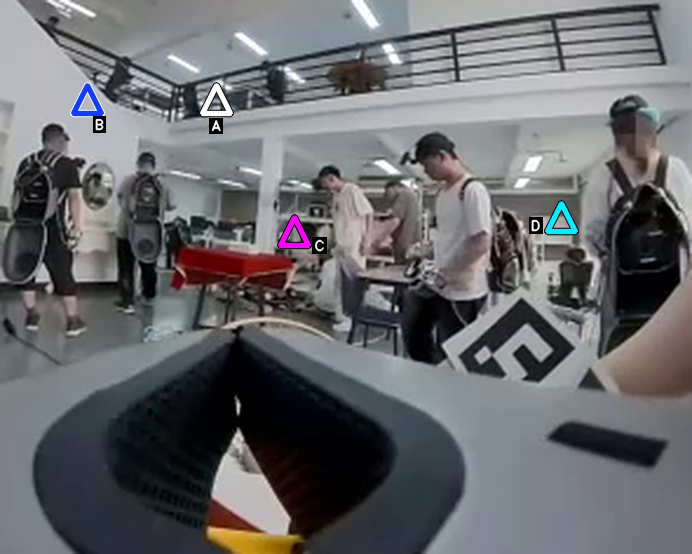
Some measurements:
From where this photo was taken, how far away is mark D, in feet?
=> About 21.5 ft
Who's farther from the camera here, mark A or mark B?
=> Mark A
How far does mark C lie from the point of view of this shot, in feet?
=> About 17.5 ft
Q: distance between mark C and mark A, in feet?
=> About 9.5 ft
